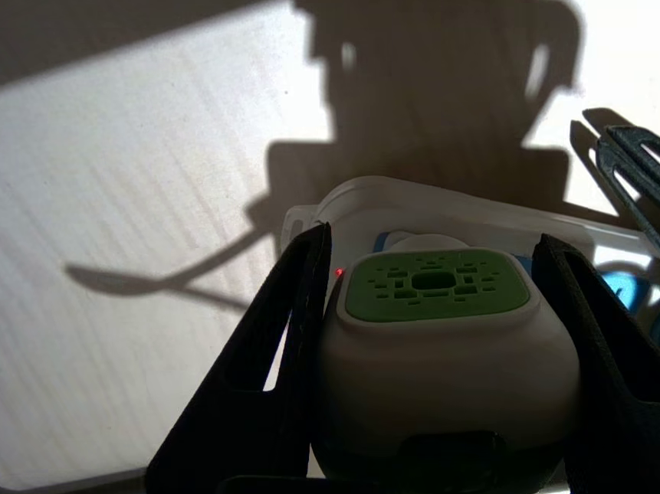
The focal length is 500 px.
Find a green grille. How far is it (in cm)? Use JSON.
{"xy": [438, 283], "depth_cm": 10.3}
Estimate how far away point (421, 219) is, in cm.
20.2
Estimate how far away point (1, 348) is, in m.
0.235
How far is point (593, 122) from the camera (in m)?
0.194
